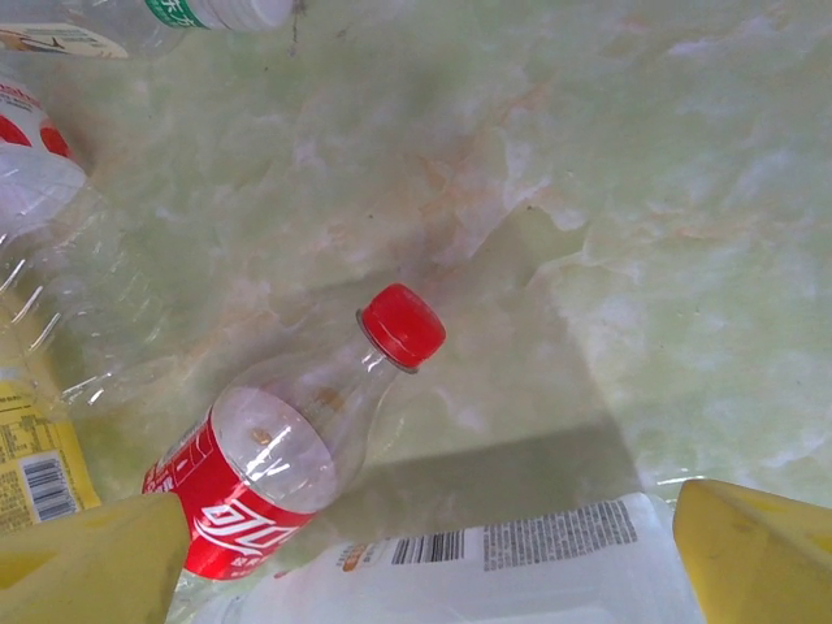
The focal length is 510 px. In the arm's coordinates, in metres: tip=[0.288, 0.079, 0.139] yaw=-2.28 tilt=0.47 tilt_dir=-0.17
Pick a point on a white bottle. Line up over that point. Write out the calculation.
White bottle: at (108, 29)
Going straight down, the gripper lands at: (503, 388)
Gap right in the picture: about -0.155 m
Gap up in the picture: about 0.156 m
Picture right, in the arm's axes = (cos(yaw), sin(yaw)) = (cos(-2.28), sin(-2.28)) = (-0.651, -0.759)
Picture up, in the arm's axes = (-sin(yaw), cos(yaw)) = (0.759, -0.651)
Move = gap right * picture right + gap up * picture up = -0.155 * (-0.651, -0.759) + 0.156 * (0.759, -0.651) = (0.219, 0.016) m
Target = tip + move = (0.288, 0.079) + (0.219, 0.016) = (0.507, 0.095) m
Distance to move = sqrt(0.219^2 + 0.016^2) = 0.220 m
Lined up already (within 0.02 m)? 0.220 >= 0.02, so no
